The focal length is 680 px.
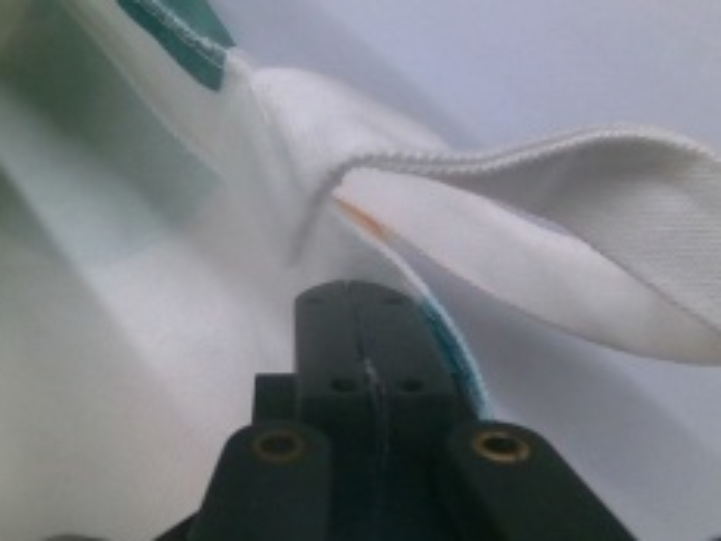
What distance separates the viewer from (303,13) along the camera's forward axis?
0.789 ft

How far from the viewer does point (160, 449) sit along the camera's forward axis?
0.15m

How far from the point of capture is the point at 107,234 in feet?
0.56

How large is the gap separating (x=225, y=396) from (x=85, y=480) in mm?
36

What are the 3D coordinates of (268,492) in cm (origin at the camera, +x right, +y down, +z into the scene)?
(-0.9, 2.1, 6.4)

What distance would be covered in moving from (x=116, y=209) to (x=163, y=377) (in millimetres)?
50

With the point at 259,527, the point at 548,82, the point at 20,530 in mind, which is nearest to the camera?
the point at 259,527

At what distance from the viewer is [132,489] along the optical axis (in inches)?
5.60

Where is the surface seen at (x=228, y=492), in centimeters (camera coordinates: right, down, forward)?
(-1.3, 2.1, 6.3)

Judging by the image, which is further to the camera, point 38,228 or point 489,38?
point 489,38

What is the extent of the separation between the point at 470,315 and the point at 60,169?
4.79 inches

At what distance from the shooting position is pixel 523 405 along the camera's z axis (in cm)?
18.6

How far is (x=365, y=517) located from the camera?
0.267ft

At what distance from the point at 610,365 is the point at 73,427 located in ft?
0.46

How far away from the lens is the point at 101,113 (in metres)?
0.19

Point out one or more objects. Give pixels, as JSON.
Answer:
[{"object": "looped strap", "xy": [564, 219]}]

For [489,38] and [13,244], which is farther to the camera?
[489,38]

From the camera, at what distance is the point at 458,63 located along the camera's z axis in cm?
23.0
